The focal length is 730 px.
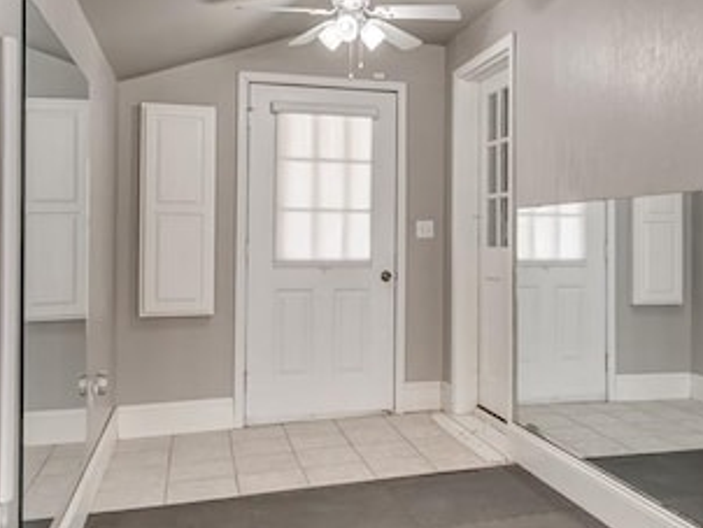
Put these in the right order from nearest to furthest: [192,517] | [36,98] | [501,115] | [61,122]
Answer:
[36,98] → [61,122] → [192,517] → [501,115]

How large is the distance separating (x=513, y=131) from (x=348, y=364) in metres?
1.92

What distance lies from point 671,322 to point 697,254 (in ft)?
1.11

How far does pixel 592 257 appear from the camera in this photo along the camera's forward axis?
3.04 m

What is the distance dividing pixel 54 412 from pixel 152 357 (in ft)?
6.91

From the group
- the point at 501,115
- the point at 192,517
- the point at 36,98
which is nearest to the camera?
the point at 36,98

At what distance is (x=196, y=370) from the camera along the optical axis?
4.62m

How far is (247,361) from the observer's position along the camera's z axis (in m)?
4.70

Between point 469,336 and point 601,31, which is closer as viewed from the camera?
point 601,31

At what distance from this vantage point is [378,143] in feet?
15.8

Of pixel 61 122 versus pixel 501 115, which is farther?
pixel 501 115

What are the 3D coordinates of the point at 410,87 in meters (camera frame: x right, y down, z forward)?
(0.41, -1.18, 4.85)

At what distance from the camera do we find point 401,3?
3908 mm

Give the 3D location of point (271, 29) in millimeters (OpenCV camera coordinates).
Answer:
(-435, -1324, 4185)

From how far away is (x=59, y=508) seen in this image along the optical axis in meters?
2.61

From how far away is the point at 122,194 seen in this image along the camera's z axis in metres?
4.53

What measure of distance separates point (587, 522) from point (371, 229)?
2.47m

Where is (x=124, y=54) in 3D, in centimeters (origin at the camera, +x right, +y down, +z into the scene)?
(-116, -109, 397)

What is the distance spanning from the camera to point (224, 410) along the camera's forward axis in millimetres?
4657

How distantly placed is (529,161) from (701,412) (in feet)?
5.24

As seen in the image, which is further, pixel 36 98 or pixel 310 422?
pixel 310 422

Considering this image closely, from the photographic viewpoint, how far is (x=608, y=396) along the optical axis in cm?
304

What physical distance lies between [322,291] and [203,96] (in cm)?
141
